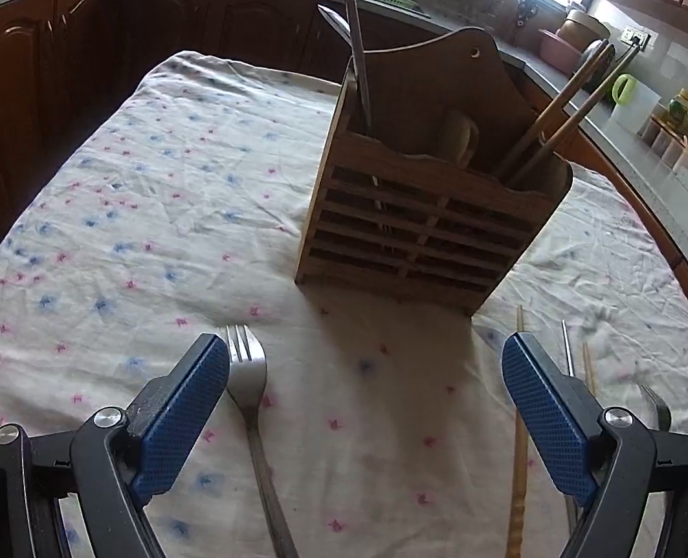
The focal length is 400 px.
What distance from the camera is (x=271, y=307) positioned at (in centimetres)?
25.2

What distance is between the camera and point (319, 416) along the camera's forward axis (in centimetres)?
21.3

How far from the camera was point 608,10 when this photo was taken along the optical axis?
1.291 meters

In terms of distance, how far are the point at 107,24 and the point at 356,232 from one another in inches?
53.52

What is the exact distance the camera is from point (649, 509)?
0.206 metres

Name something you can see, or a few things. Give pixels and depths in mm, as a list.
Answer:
- wooden utensil holder (421,219): 233 mm
- metal fork (259,445): 192 mm
- cloth-covered table (136,245): 249 mm

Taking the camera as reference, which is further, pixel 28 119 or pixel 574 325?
pixel 28 119

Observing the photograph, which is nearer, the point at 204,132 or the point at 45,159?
the point at 204,132

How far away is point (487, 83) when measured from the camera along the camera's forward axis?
22.4 centimetres

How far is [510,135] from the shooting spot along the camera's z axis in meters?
0.244

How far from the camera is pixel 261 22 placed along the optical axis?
1047mm

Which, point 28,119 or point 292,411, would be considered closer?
point 292,411

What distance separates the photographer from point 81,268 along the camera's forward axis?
0.728 feet

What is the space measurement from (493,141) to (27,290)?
1.066ft

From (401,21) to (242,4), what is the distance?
0.507m

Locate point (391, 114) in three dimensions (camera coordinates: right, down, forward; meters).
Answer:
(0.030, -0.105, 0.239)

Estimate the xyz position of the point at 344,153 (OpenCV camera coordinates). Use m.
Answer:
(0.000, -0.065, 0.201)

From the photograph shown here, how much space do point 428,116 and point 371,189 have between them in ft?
0.237
